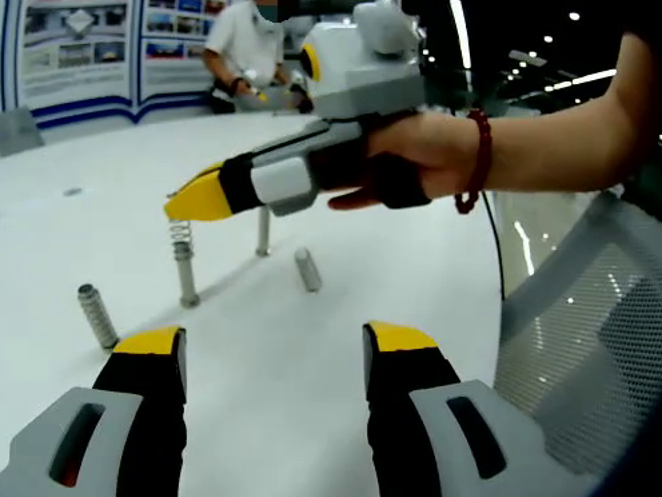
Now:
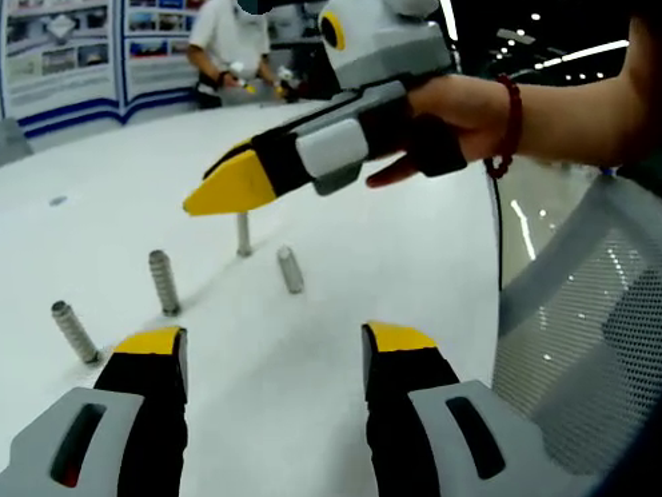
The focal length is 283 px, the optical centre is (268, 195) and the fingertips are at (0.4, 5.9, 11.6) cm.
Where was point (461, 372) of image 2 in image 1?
[462, 371]
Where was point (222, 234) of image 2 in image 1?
[240, 233]
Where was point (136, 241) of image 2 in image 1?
[152, 235]
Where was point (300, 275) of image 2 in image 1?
[317, 275]
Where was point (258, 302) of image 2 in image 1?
[273, 299]
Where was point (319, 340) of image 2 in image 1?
[332, 338]
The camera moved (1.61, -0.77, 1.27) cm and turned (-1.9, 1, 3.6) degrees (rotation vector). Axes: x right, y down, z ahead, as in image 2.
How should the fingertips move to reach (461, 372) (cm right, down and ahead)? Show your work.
Same point in image 1: (462, 371)
Lens distortion: large, but it mostly cancels out here
Without the rotation = (462, 371) rotated by (1.9, -1, -3.6) degrees = (461, 344)
Parallax in y = 344 - 372 = -28 px
Pixels from centre = 344 - 195 = 149 px
Depth = (focal length * move down - pixels from centre * move ahead) / parallax = (283 * (-0.77) - 149 * 1.27) / (-28) = (-217.91 - 189.23) / (-28) = -407.14 / (-28) = 14.5 cm
Right of the camera: about 14.5 cm
Down from the camera: about 13.3 cm
Offset = (right, down, depth) - fingertips = (14.5, 13.3, 14.5) - (0.4, 5.9, 11.6) = (14.1, 7.4, 2.9) cm
Between the fingers? no
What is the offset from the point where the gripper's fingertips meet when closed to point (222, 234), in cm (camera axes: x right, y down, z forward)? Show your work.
Same point in image 1: (240, 233)
Lens distortion: too large to triangulate
Estimated depth: about 31.8 cm
Right of the camera: about -5.3 cm
Down from the camera: about 4.5 cm
Offset = (right, down, depth) - fingertips = (-5.3, 4.5, 31.8) - (0.4, 5.9, 11.6) = (-5.7, -1.4, 20.2) cm
Between the fingers? no
